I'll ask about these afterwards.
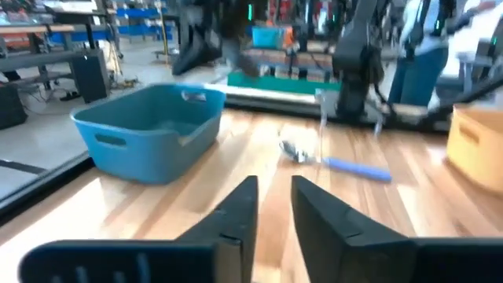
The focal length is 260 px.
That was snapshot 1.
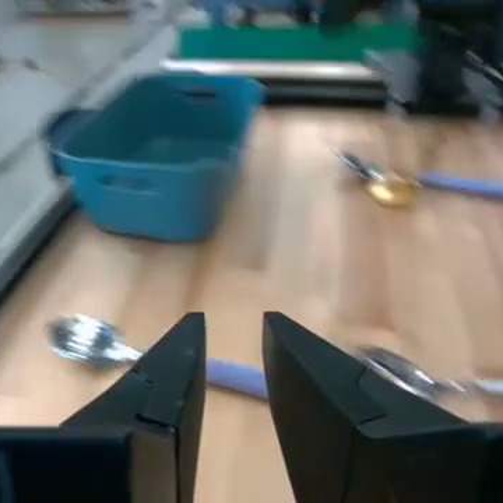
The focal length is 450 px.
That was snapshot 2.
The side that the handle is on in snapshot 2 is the right.
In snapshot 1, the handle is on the right.
